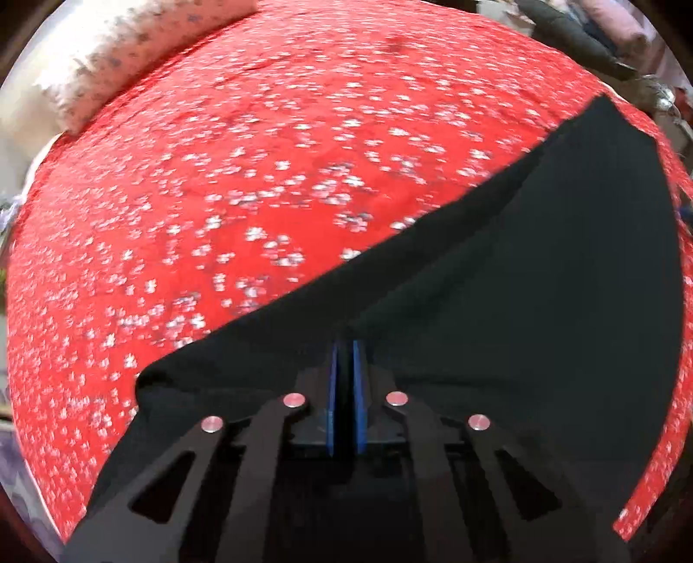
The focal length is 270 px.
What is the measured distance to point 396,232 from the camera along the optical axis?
148 millimetres

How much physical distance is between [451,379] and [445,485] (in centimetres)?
6.9

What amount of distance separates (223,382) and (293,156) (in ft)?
0.527

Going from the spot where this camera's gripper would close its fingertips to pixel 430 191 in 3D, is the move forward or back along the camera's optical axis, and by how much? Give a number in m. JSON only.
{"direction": "forward", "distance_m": 0.026}

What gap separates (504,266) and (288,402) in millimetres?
121

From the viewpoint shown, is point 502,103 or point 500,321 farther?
point 502,103

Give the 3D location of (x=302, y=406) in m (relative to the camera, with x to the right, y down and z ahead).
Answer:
(-0.013, 0.036, 0.072)

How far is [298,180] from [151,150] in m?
0.228

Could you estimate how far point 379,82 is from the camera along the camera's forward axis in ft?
0.695

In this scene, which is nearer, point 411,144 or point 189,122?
point 411,144

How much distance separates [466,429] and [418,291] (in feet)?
0.240

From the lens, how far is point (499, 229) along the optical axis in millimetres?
131

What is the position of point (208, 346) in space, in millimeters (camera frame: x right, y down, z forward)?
(-71, 32, 123)

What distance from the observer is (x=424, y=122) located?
183 mm

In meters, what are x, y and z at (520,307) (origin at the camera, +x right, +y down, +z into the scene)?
(0.089, 0.012, 0.114)

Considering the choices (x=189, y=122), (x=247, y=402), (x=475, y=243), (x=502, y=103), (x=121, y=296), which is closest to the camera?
(x=247, y=402)

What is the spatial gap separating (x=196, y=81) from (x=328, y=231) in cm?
40.5

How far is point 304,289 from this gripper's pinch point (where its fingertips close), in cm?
3.8

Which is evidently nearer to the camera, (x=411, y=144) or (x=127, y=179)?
(x=411, y=144)

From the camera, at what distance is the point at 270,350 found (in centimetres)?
12.1

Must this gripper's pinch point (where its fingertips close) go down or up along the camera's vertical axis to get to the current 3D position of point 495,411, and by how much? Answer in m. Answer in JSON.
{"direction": "down", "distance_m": 0.023}

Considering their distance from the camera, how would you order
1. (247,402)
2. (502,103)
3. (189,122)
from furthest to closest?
(189,122) > (502,103) > (247,402)

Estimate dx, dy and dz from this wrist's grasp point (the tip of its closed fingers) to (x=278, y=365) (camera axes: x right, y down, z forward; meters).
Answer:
(-0.031, 0.003, -0.013)

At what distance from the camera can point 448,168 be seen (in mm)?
162

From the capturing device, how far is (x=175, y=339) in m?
0.141

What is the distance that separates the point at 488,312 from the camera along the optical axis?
4.56 inches

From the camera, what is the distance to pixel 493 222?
13.2cm
